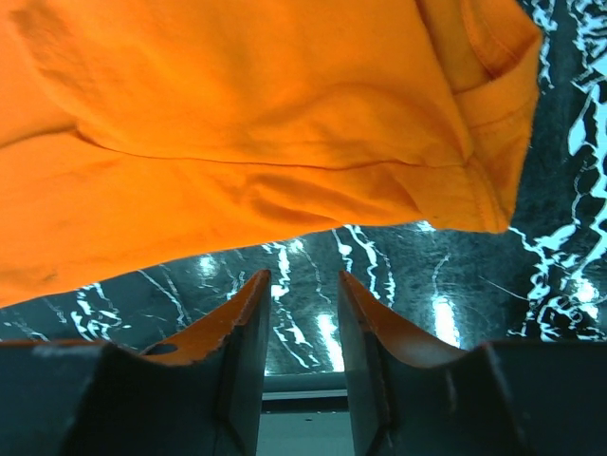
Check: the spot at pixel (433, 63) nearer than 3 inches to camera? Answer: No
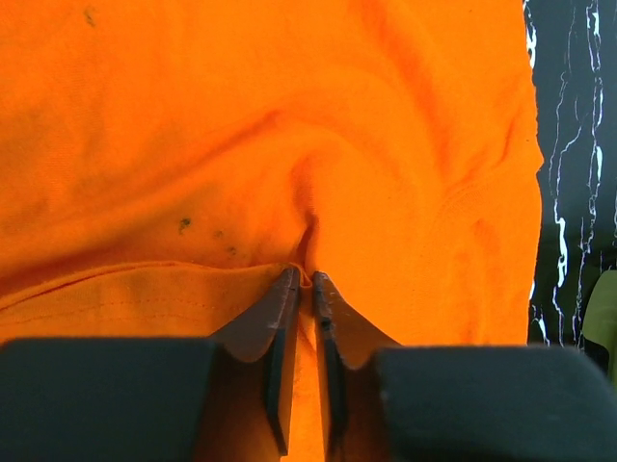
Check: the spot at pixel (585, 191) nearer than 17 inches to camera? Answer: Yes
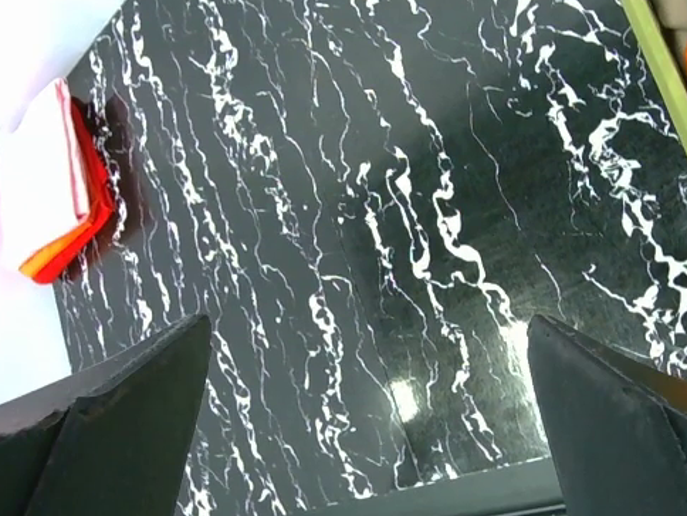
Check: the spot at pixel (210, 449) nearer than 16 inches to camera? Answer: No
